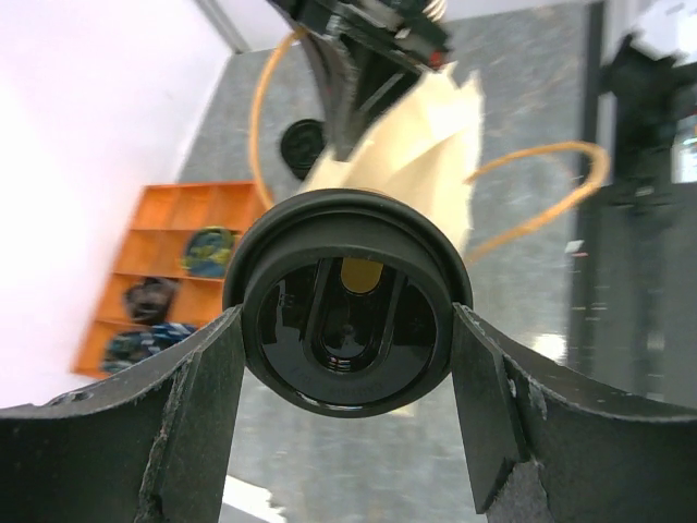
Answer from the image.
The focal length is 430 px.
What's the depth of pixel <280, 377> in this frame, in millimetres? 148mm.
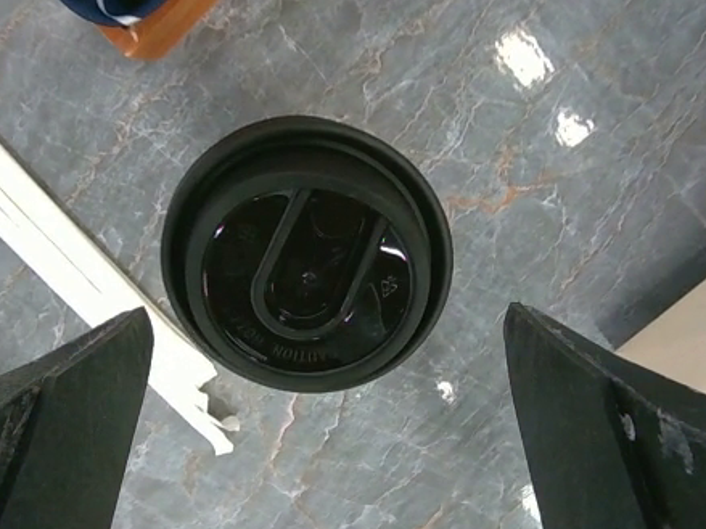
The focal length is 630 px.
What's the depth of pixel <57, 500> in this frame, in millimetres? 98mm.
